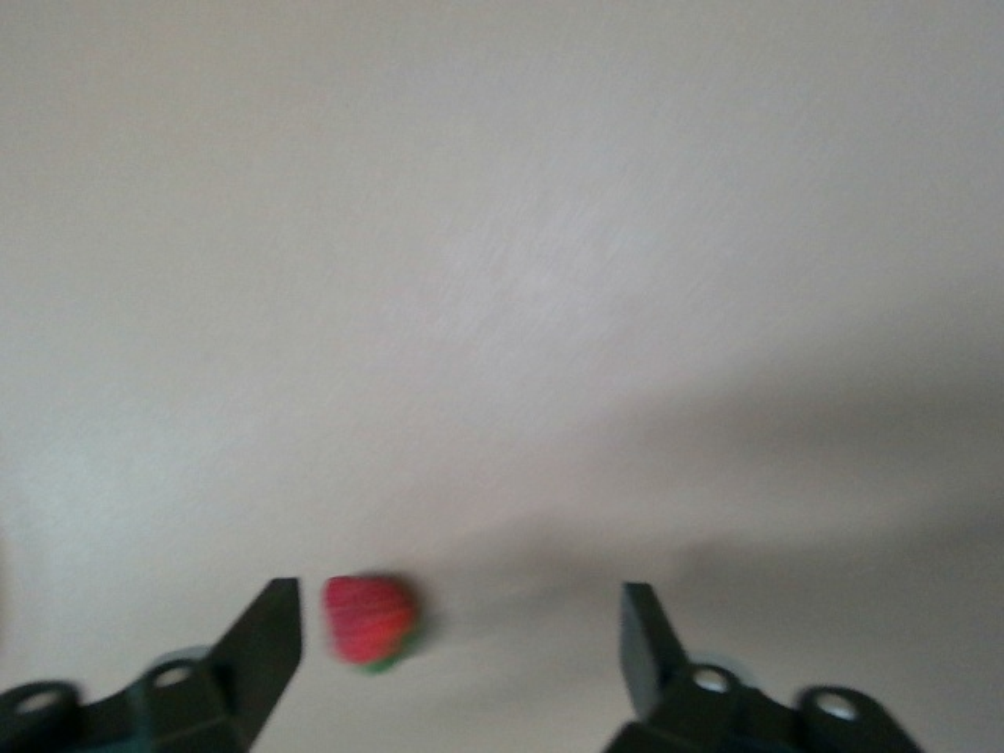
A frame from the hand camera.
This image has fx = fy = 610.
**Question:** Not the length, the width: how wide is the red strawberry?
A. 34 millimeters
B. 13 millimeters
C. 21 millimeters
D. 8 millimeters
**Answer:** A.

